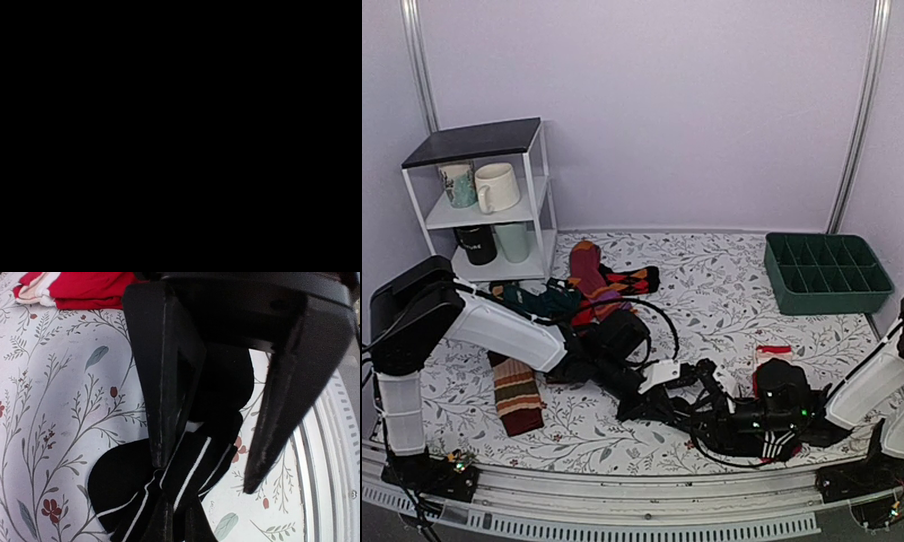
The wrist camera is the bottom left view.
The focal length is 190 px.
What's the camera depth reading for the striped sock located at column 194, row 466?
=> 3.1 inches.
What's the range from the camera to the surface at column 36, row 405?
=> 4.4 inches.
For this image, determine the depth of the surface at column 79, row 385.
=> 4.9 inches.
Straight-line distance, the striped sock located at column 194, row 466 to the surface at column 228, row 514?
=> 2.4 inches.
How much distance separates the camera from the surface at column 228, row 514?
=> 4.3 inches.
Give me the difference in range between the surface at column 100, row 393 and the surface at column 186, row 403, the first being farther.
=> 1.1 inches.
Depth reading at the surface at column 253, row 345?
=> 3.8 inches.
